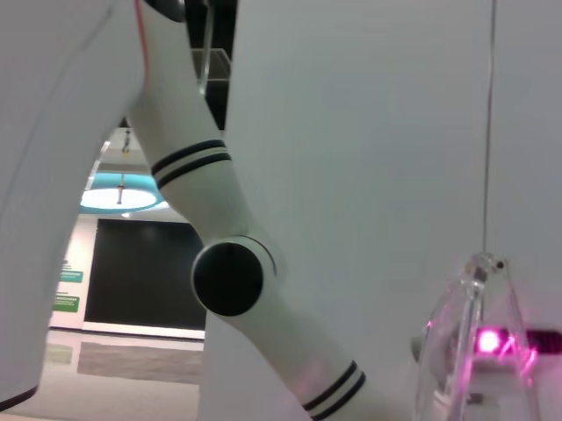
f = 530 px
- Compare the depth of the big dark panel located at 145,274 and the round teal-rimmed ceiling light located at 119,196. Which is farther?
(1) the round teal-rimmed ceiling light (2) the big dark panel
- (2)
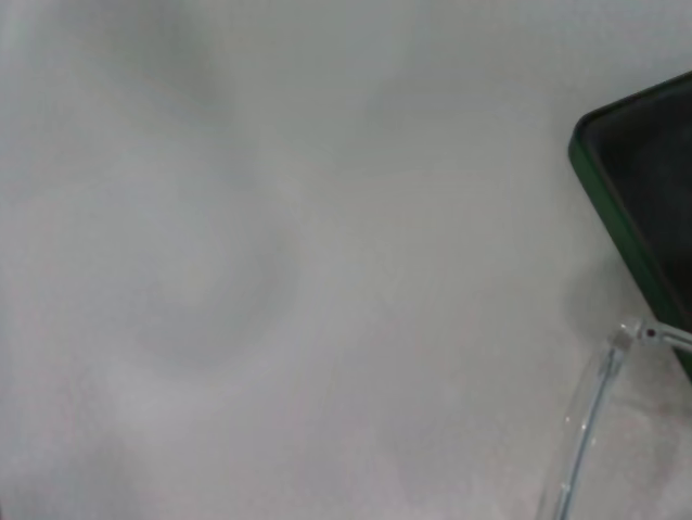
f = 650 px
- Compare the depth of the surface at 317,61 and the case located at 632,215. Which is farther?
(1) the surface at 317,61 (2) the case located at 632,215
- (1)
